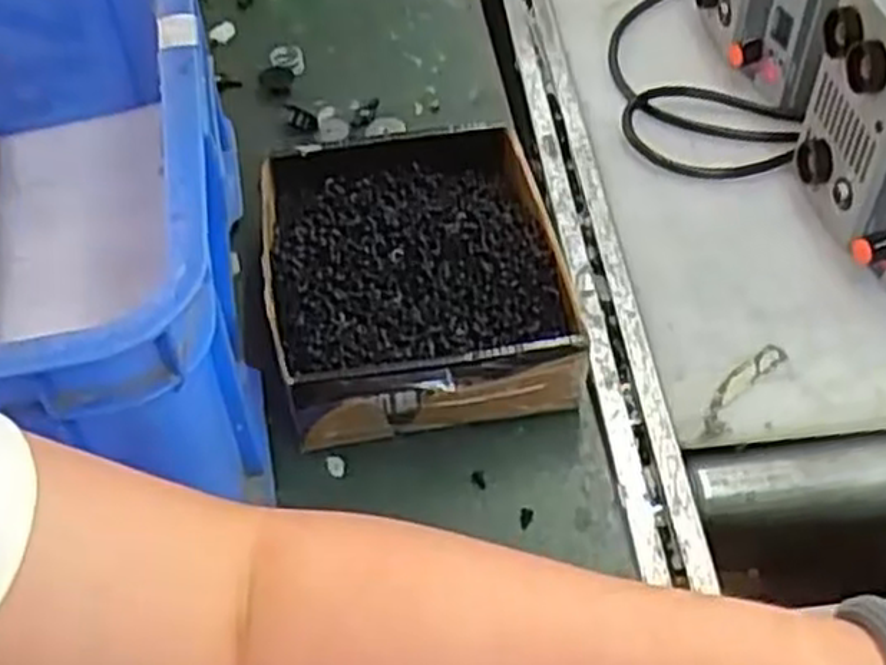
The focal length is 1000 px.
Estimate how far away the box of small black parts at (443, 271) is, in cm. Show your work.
Edges: (264, 315), (566, 264)
Actual size ~ 18.8 cm
Apparent size = sqrt((566 - 264)**2 + (315 - 264)**2) = 306 px
Distance = focal length * actual size / apparent size = 1000 * 18.8 / 306 = 61.4 cm
